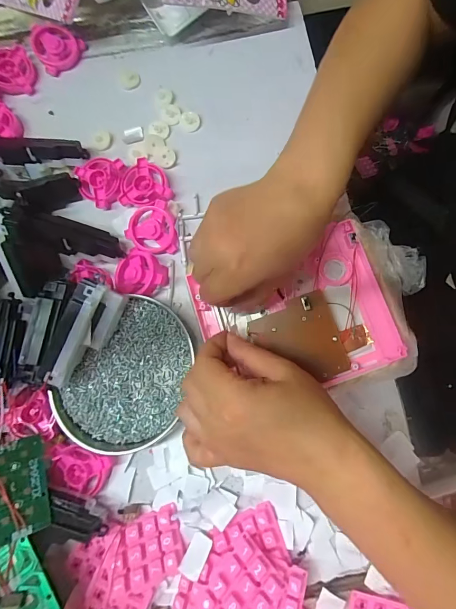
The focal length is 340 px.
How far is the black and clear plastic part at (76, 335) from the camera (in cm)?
30.1
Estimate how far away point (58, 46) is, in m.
0.401
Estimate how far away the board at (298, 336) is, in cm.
30.3
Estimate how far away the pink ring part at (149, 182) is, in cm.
36.7
